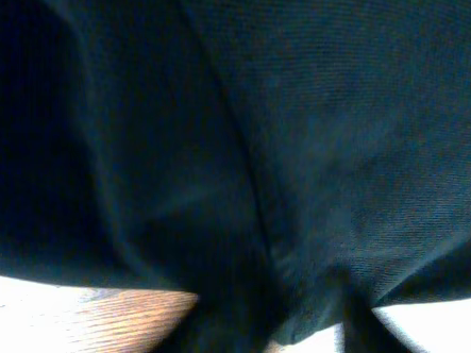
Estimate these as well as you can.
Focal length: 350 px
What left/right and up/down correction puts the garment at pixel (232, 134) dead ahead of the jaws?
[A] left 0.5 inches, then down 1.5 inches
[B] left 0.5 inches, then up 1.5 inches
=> [B]
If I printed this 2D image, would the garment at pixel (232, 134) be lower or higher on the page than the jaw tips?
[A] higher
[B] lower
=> [A]
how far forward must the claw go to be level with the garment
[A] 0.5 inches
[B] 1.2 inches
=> [A]
